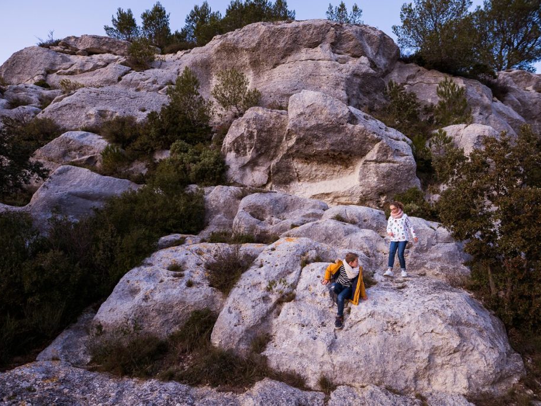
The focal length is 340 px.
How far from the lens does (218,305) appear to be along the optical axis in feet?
26.3

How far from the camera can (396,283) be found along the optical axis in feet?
25.3

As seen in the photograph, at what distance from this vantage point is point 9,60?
101ft

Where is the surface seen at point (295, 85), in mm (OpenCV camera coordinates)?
(1615, -7488, 21793)

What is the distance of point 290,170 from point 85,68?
24.1m

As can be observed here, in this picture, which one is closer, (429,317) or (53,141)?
(429,317)

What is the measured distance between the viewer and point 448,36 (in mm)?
24709

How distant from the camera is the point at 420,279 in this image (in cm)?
790

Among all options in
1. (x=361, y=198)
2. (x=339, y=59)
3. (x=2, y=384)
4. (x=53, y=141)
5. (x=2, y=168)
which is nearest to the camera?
(x=2, y=384)

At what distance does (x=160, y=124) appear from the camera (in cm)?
1889

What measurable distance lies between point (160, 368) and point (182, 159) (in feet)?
37.2

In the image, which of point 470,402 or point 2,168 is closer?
point 470,402

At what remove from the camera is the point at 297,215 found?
12235 mm

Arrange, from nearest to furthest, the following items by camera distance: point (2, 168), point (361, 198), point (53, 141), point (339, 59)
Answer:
point (2, 168) < point (361, 198) < point (53, 141) < point (339, 59)

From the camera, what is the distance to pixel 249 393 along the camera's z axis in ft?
19.8

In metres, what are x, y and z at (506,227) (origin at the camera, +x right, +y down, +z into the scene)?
(5.23, 0.55, 7.40)

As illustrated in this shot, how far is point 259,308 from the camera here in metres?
7.45

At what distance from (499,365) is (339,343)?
291 cm

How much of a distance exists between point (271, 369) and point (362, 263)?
337 cm

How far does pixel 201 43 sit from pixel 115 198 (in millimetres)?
24489

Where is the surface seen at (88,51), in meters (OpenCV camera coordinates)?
(-17.37, -14.45, 33.03)

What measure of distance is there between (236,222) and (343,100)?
12.5 meters
